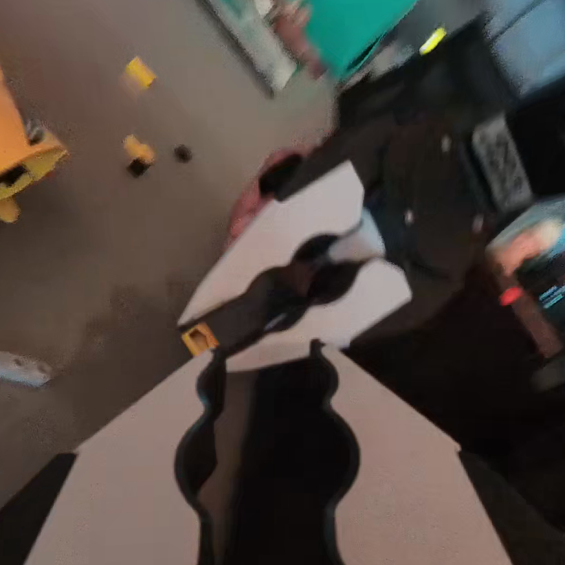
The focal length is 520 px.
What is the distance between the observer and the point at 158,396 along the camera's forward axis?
10.5 centimetres

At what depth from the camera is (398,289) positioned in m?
0.246

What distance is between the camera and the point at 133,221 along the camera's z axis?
281mm

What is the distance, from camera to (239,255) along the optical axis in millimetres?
216

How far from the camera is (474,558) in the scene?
0.223ft

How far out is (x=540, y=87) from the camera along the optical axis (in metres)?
0.210

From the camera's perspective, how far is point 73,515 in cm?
7.4

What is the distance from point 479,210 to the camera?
0.269 m

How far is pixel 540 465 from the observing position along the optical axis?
294 mm
